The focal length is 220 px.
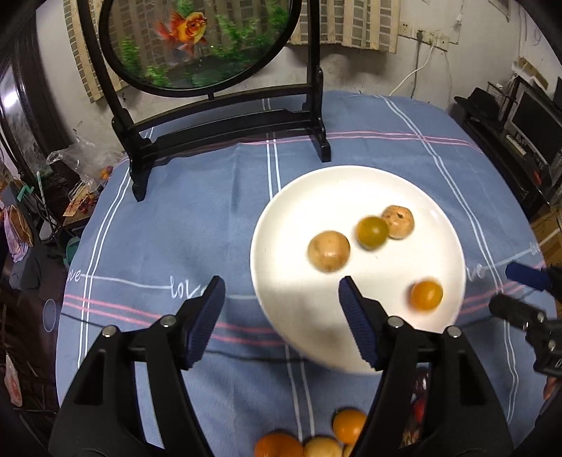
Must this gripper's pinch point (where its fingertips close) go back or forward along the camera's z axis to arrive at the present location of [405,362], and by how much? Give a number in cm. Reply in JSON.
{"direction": "back", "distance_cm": 8.1}

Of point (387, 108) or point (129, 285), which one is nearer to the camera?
point (129, 285)

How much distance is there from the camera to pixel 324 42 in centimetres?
62.3

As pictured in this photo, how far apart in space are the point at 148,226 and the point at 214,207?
0.112 metres

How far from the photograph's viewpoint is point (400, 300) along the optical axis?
0.663ft

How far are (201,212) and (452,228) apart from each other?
34.3cm

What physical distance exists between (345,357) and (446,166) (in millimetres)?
369

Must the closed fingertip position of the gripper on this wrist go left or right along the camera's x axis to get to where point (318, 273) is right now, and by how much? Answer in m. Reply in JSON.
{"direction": "right", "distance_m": 0.041}

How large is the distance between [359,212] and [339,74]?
881mm

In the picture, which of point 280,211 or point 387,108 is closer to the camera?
point 280,211

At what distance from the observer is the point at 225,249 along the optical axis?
25.9 cm

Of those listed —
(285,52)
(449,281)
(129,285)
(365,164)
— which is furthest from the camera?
(285,52)

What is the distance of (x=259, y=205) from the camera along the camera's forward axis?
295mm

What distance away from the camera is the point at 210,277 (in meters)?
0.236

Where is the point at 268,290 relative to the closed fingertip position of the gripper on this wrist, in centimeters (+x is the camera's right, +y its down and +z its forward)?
(-1.2, 3.1, 7.3)

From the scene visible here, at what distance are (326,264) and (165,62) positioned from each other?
1.164ft

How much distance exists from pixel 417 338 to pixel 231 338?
182 millimetres

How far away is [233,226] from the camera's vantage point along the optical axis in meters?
0.276

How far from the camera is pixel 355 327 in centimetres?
8.7

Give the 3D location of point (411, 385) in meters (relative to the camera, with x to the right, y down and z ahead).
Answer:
(0.038, 0.047, 0.040)

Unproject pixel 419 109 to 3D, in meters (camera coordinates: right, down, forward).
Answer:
(0.364, -0.299, 0.422)

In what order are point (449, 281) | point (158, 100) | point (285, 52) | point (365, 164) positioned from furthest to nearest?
point (158, 100), point (285, 52), point (365, 164), point (449, 281)

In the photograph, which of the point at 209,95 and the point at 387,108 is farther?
the point at 387,108

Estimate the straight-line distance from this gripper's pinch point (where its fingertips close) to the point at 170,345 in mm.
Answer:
80

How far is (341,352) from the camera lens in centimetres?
16.9

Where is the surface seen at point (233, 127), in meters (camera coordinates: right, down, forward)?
(-0.083, -0.166, 0.345)

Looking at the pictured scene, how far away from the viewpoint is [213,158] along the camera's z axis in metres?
0.359
